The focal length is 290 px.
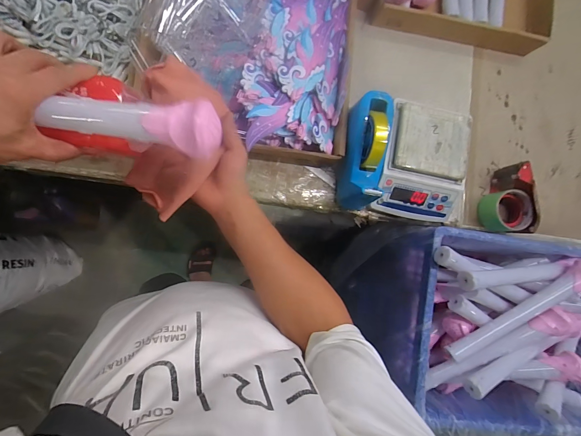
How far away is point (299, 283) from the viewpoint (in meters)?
0.339

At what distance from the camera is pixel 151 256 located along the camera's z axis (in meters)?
1.207

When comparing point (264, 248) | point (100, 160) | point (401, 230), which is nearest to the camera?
point (264, 248)

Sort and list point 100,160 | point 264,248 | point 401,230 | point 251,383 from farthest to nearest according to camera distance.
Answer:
point 401,230
point 100,160
point 264,248
point 251,383

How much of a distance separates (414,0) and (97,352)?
0.830 metres

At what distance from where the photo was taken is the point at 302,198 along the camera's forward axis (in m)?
0.585

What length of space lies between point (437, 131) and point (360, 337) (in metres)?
0.435

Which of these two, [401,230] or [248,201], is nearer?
[248,201]

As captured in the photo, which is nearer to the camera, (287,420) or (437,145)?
(287,420)

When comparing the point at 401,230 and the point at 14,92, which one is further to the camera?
the point at 401,230

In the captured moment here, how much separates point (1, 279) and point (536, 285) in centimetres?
135.0

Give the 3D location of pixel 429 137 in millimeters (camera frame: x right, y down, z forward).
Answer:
(266, -154, 560)

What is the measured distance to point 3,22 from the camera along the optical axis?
47.7cm

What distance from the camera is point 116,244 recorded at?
1160 mm

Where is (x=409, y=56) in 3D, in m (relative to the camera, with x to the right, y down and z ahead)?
(0.273, -0.370, 0.668)

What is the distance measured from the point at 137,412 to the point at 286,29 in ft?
1.920

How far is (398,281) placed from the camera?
0.623 m

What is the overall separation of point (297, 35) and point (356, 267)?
1.703 ft

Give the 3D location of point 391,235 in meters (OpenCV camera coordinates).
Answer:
(0.224, 0.038, 0.649)

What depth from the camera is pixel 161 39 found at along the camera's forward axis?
0.492 meters

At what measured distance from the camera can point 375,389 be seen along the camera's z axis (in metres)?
0.257

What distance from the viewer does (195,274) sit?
3.847ft

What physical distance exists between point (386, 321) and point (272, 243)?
1.391 ft
